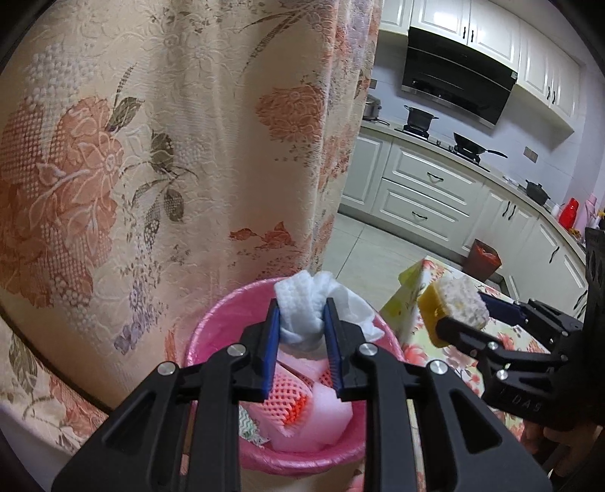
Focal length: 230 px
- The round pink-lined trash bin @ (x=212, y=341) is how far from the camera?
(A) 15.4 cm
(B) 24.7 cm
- (B) 24.7 cm
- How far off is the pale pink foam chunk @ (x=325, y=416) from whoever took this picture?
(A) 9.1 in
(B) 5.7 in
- (A) 9.1 in
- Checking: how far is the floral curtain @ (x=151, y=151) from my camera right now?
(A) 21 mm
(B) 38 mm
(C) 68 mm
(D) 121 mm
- (D) 121 mm
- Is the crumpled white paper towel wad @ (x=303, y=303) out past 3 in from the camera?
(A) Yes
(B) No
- (A) Yes
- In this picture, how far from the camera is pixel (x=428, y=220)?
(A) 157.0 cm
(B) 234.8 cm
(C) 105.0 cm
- (A) 157.0 cm
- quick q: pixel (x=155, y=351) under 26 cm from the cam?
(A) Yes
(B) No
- (A) Yes
